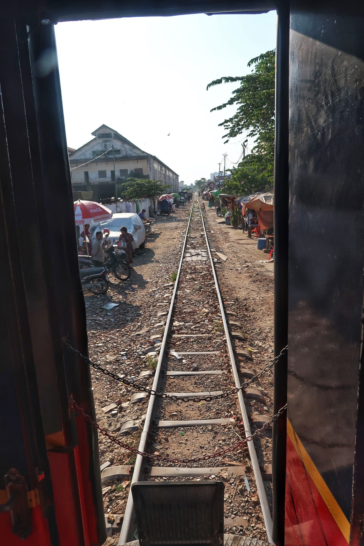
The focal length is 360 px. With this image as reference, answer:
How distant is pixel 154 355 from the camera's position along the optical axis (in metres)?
6.21

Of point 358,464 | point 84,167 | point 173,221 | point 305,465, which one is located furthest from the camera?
point 84,167

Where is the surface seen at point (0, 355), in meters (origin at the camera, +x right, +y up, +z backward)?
(-0.75, -0.34, -1.48)

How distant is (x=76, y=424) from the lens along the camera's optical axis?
228cm

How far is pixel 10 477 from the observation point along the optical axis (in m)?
1.53

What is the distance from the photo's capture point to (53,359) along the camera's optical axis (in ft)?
5.81

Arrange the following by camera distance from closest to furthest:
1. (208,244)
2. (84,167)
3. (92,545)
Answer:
1. (92,545)
2. (208,244)
3. (84,167)

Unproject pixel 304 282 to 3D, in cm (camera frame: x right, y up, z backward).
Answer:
(51, -4, -151)

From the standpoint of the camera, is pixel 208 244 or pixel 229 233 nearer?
pixel 208 244

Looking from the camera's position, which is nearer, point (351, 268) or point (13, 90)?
point (351, 268)

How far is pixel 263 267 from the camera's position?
504 inches

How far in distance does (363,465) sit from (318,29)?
1465mm

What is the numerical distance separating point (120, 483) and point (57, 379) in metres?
2.33

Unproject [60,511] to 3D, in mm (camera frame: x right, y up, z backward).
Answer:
(-680, -1342, -2020)

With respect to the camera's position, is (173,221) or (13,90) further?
(173,221)

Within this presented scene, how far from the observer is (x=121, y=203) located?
23.5 m

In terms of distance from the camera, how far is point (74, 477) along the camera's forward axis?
2.03 m

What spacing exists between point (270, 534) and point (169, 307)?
19.6 ft

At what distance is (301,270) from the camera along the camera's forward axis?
5.03ft

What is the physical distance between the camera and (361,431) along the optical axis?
107cm

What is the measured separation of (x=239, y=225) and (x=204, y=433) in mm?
21299

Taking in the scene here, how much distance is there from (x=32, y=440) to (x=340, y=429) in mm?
1262

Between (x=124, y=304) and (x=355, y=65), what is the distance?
8741mm
